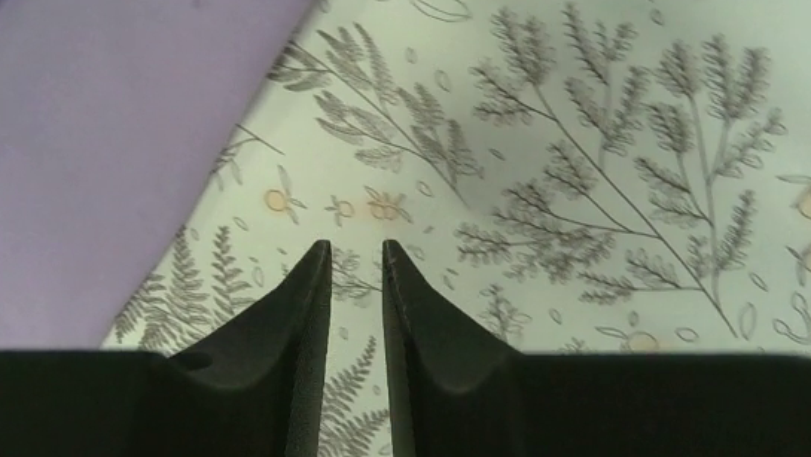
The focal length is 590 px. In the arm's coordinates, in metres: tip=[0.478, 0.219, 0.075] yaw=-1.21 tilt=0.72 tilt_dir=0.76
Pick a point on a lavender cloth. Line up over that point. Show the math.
Lavender cloth: at (87, 26)
Where the gripper would land: (410, 199)
Offset right in the image: about -0.131 m
Offset up in the image: about 0.060 m
Image right, in the arm's axes = (cos(yaw), sin(yaw)) = (cos(-1.21), sin(-1.21)) = (0.353, -0.936)
Image up, in the arm's axes = (-sin(yaw), cos(yaw)) = (0.936, 0.353)
Move = offset right * image right + offset up * image up = -0.131 * (0.353, -0.936) + 0.060 * (0.936, 0.353) = (0.010, 0.144) m
Target = tip + move = (0.478, 0.219) + (0.010, 0.144) = (0.488, 0.363) m
Distance to move = sqrt(0.010^2 + 0.144^2) = 0.144 m
Lined up before the move (within 0.02 m)? 0.144 >= 0.02, so no
